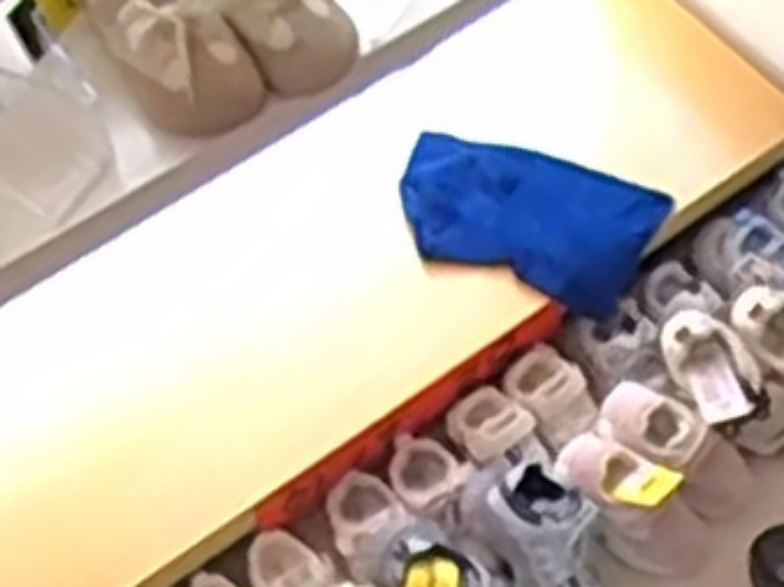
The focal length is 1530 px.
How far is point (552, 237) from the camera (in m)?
1.446
